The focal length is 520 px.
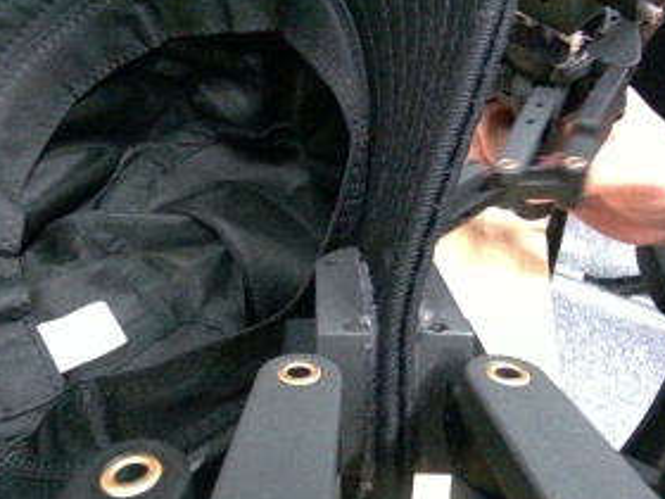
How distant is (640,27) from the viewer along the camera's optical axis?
213 mm

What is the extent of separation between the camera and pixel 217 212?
24.7 centimetres

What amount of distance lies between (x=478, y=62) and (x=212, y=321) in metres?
0.175

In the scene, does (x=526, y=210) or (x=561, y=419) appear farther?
(x=526, y=210)

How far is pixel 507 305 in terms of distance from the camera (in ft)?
0.934

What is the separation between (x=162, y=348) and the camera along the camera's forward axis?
21.2cm

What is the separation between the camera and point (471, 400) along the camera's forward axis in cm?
6.7

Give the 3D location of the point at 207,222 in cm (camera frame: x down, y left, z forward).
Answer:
(-1.3, 5.8, 24.1)

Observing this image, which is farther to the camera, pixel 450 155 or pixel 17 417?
pixel 17 417

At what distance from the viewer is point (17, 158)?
0.718ft

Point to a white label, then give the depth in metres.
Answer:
(81, 333), 0.207 metres

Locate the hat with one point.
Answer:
[176,188]

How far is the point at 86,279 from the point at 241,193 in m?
0.082

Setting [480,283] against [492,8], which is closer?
[492,8]

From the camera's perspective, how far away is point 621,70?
0.662 feet

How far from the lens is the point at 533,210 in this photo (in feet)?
0.784

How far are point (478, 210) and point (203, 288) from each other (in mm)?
124

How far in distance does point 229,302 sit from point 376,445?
16.2 cm

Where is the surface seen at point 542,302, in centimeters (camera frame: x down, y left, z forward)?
(3.1, -12.0, 29.4)
